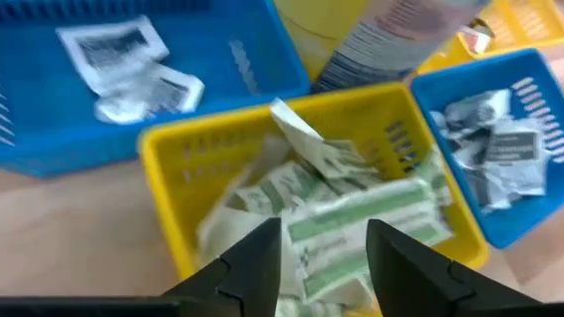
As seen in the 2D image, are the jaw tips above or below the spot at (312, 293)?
Above

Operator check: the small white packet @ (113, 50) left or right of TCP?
Left

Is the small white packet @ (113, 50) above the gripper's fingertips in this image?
Yes

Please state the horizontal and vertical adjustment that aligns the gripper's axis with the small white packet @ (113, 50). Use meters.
Left: 0.120 m, up: 0.064 m

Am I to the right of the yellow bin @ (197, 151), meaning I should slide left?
Yes

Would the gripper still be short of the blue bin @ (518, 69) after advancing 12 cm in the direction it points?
Yes

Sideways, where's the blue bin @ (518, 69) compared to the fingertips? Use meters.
Right: 0.175 m

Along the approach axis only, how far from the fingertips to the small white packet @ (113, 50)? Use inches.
Approximately 4.3 in

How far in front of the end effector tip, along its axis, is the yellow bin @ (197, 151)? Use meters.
Approximately 0.054 m

